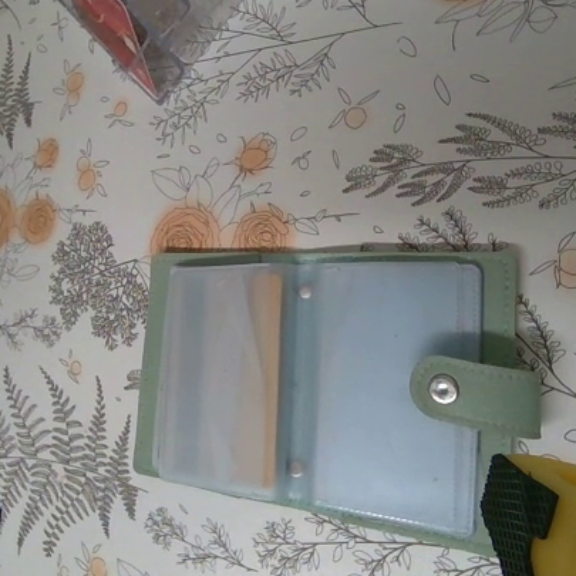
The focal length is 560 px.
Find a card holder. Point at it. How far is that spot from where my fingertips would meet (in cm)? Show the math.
Where the fingertips would meet: at (240, 484), depth: about 9.3 cm
Card holder: at (371, 401), depth: about 20.6 cm
Forward = object depth - fingertip depth = 20.6 - 9.3 = 11.3 cm
Right of the fingertips: about 5.0 cm
Down from the fingertips: about 1.2 cm
Distance = sqrt(forward^2 + right^2 + down^2) = sqrt(11.3^2 + 5.0^2 + 1.2^2) = 12.4 cm
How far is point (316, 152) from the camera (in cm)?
23.8
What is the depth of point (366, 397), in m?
0.207
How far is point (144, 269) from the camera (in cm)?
27.9
